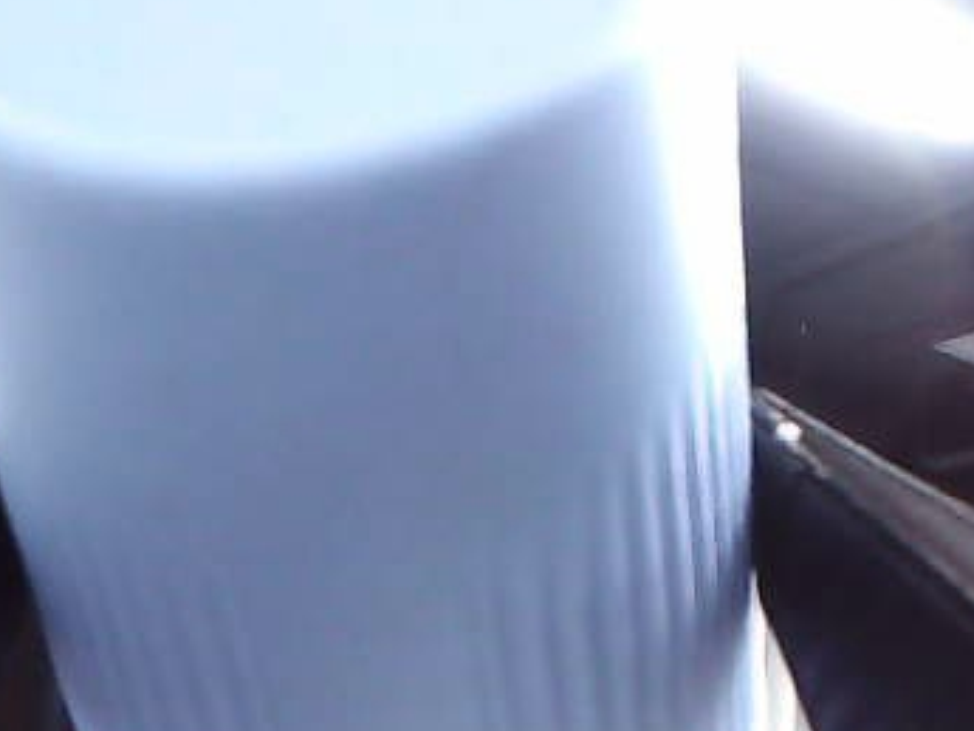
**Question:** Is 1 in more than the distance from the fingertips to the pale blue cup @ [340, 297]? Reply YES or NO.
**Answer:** NO.

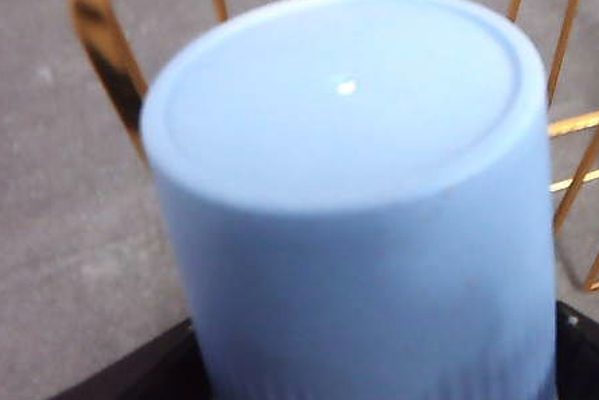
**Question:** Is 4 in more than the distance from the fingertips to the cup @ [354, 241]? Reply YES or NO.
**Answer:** YES.

